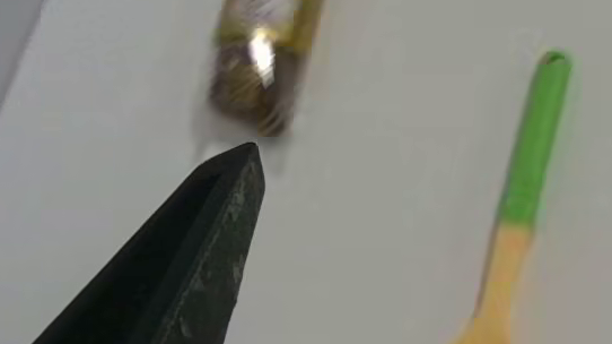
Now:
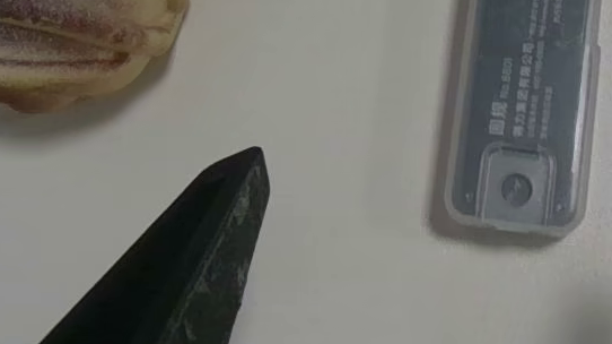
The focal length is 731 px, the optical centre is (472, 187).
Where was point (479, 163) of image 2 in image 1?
out of view
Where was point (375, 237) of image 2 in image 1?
out of view
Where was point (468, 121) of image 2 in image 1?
out of view
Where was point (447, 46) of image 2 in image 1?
out of view
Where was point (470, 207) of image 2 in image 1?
out of view
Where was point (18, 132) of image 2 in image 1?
out of view
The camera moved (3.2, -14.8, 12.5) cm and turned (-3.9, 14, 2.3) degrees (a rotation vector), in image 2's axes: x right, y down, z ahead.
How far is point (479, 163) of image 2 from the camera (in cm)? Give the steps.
Same point in image 1: out of view, so can't triangulate
Depth ≈ 18.1 cm
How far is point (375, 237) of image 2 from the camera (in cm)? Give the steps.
Same point in image 1: out of view, so can't triangulate
Depth ≈ 19.5 cm
